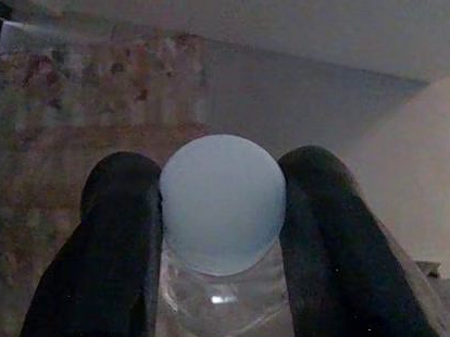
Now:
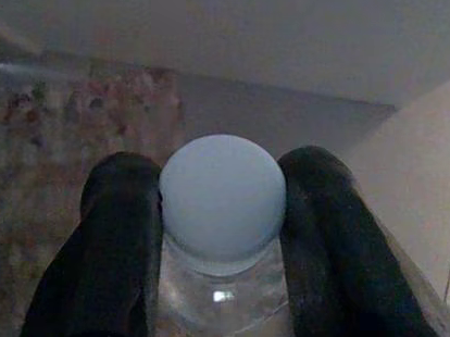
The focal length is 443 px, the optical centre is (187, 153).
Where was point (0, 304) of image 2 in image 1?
[18, 265]
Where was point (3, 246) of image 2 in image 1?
[21, 208]
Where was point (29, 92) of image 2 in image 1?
[49, 54]
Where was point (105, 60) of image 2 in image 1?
[128, 23]
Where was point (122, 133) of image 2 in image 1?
[143, 98]
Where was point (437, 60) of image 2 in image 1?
out of view
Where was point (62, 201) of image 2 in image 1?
[80, 166]
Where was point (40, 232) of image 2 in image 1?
[58, 195]
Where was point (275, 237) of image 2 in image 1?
on the gripper
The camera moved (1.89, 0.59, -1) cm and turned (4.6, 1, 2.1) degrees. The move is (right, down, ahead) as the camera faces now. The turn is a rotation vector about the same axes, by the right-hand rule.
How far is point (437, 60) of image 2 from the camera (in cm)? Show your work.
In image 1: out of view, so can't triangulate
Depth ≈ 40.0 cm
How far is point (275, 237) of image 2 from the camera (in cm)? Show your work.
In image 1: it moves with the camera, so can't triangulate
Depth ≈ 8.7 cm
